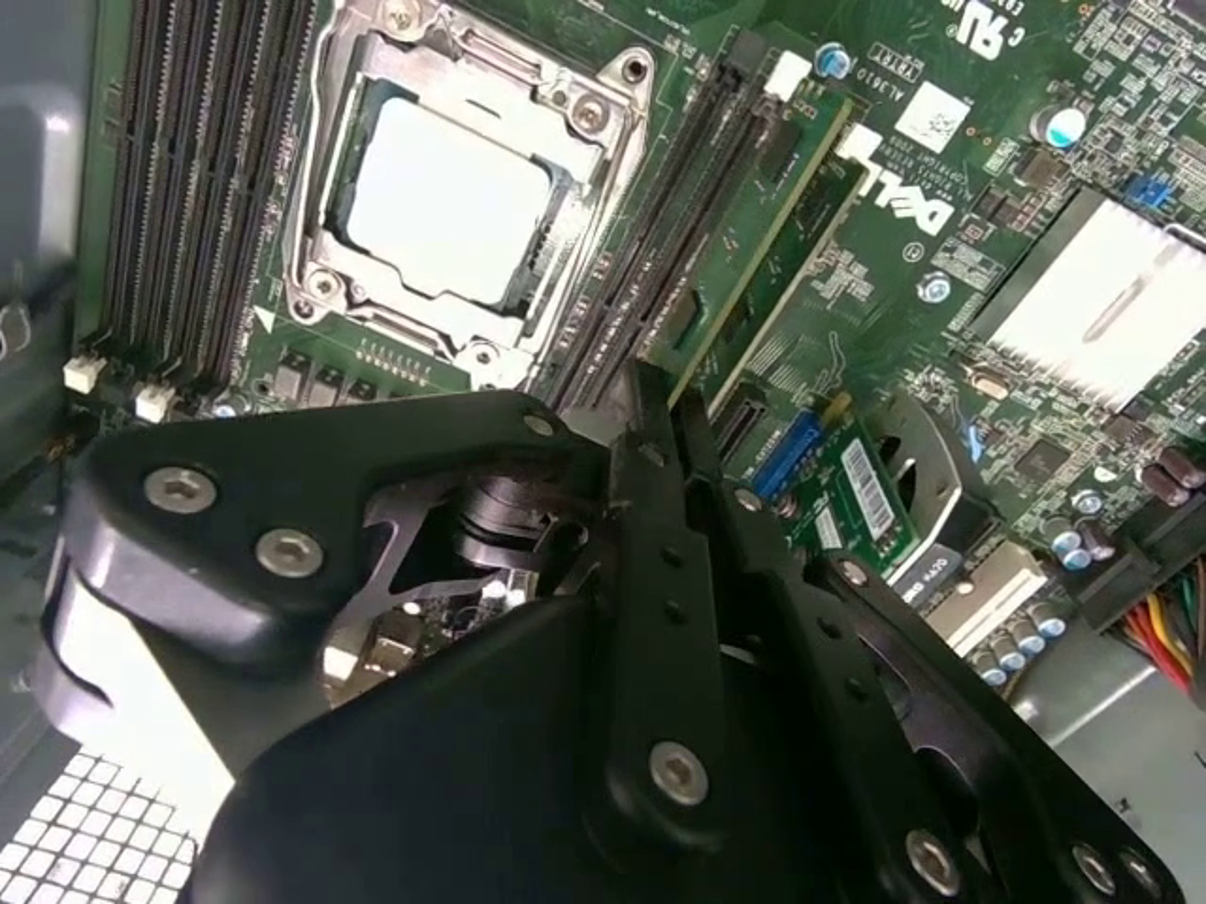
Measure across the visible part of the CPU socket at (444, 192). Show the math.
True span ~ 7.7 cm
Endpoints: (301, 161), (605, 227)
Span in pixels = sqrt((605 - 301)**2 + (227 - 161)**2) = 311 px
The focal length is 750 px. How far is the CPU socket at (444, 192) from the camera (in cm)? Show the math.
Depth = focal length * true span / span in pixels = 750 * 7.7 / 311 = 18.6 cm
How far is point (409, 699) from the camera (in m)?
0.069
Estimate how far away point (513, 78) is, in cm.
17.0
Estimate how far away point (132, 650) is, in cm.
6.9
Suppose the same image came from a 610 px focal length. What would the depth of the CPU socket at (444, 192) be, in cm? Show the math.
Depth = focal length * true span / span in pixels = 610 * 7.7 / 311 = 15.1 cm
